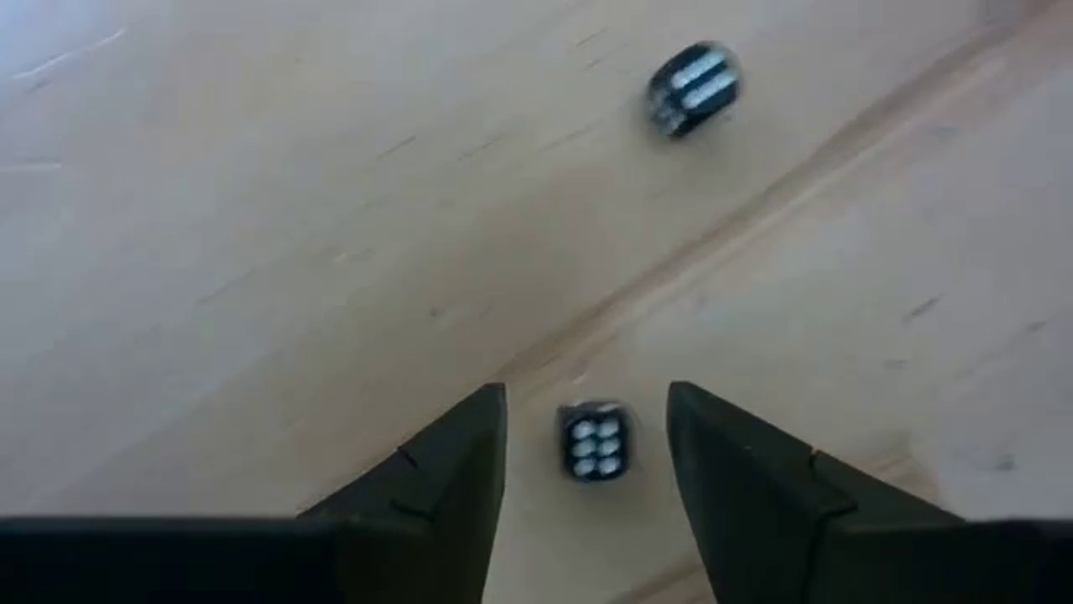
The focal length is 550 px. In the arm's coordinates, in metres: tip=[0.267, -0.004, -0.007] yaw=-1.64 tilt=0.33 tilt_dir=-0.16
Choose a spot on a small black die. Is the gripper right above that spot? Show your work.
Small black die: pixel (590, 443)
Spot straight below the gripper: (589, 398)
Error right in the image ≈ 0.000 m
Error up in the image ≈ -0.008 m
Image right, in the arm's axes = (cos(yaw), sin(yaw)) = (cos(-1.64), sin(-1.64)) = (-0.069, -0.998)
Image up, in the arm's axes = (-sin(yaw), cos(yaw)) = (0.998, -0.069)
Move = error right × image right + error up × image up = 0.000 × (-0.069, -0.998) + (-0.008) × (0.998, -0.069) = (-0.008, 0.001) m
Goal = tip + move = (0.267, -0.004) + (-0.008, 0.001) = (0.259, -0.003) m
Distance to move = √((-0.008)² + 0.001²) = 0.008 m
Lined up (within 0.02 m)? 0.008 < 0.02, so yes
